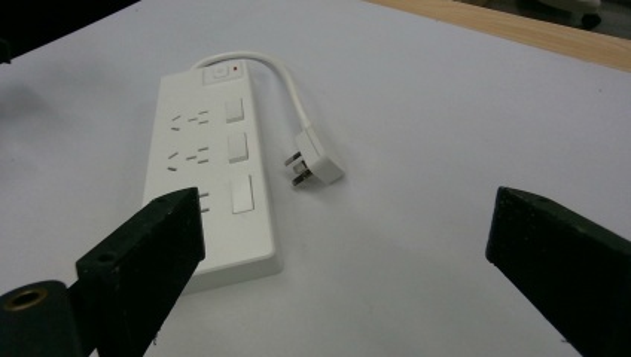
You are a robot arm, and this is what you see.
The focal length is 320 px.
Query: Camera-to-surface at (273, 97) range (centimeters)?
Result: 31.2 cm
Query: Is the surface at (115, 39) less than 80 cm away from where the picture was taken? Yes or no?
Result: yes
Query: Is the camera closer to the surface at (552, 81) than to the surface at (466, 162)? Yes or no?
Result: no
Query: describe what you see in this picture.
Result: a white power strip lies on a pale table, with its short cord curving around so the plug rests beside it. two dark gripper jaws reach in from the left and right edges. the table's wood-colored edge shows at the top right.
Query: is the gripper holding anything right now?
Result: no, the jaws are open with nothing between them.
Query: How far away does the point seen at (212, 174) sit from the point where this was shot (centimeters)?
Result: 22.6 cm
